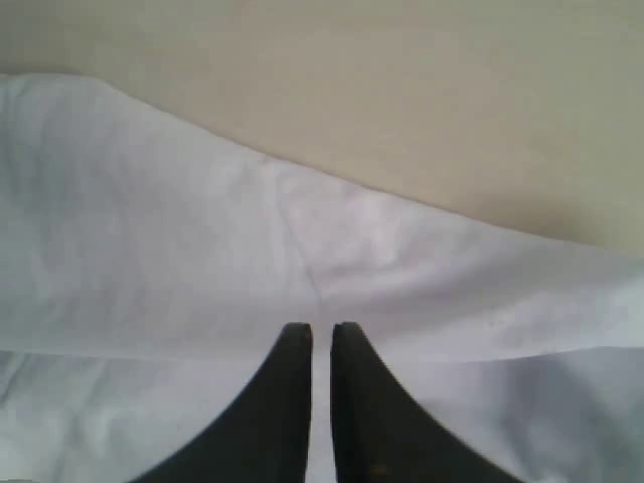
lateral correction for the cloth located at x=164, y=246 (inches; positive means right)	-2.9
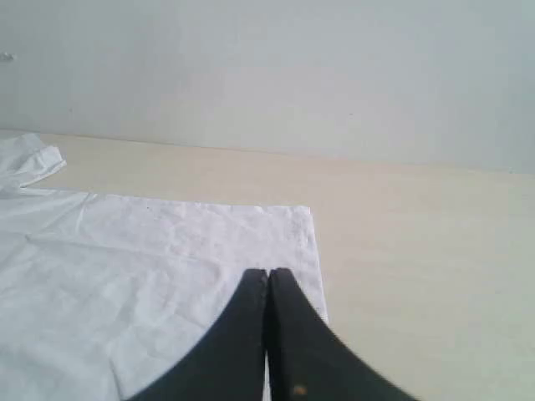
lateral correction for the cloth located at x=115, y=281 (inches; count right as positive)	-5.7
